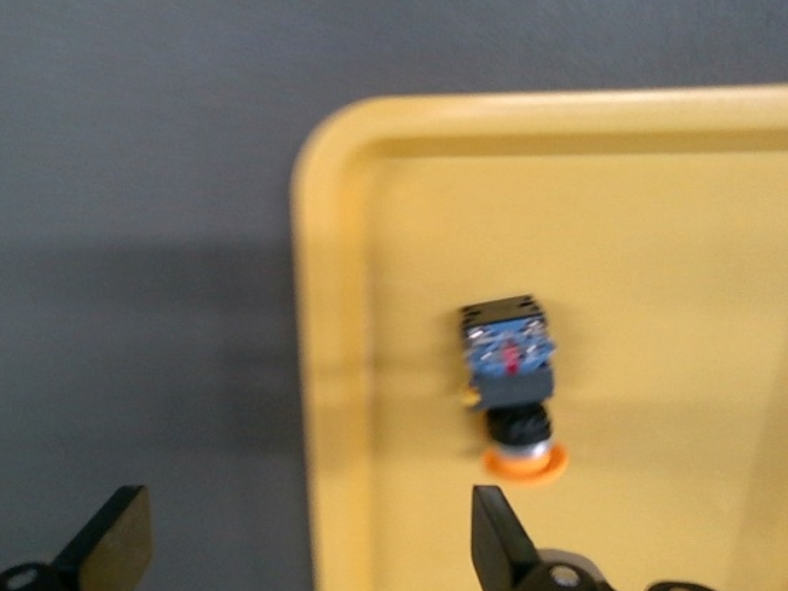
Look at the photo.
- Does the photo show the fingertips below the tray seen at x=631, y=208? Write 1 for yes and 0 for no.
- 1
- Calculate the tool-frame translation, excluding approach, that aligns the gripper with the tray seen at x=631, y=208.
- 5.3 in to the right and 3.7 in up
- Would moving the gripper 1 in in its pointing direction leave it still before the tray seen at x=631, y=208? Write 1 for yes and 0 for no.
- 1
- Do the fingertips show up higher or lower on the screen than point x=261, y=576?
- higher
